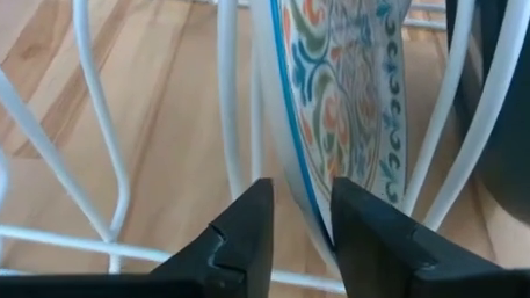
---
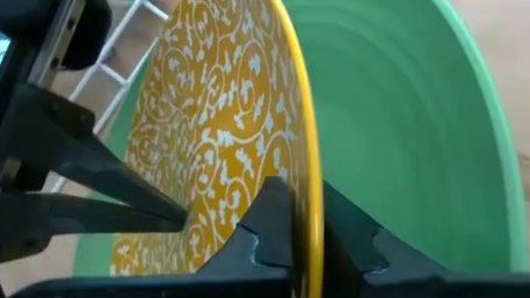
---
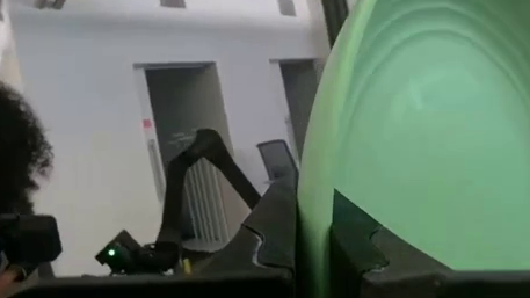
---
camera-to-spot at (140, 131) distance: 3404 mm
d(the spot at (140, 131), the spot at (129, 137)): 105 mm
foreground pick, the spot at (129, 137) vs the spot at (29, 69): the spot at (29, 69)
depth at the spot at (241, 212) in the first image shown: 82 mm
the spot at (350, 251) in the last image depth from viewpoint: 65 mm
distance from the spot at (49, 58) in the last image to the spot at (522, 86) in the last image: 3439 mm
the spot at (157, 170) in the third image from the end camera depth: 242 mm
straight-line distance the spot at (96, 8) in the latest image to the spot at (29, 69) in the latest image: 774 mm
